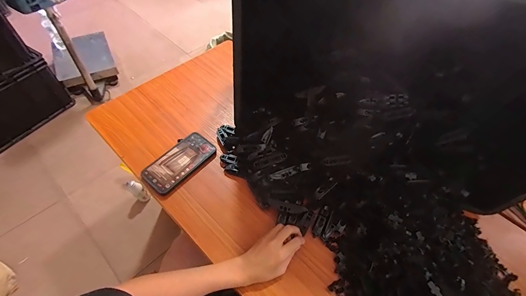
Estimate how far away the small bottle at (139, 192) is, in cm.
112.1
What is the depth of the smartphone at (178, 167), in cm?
59.4
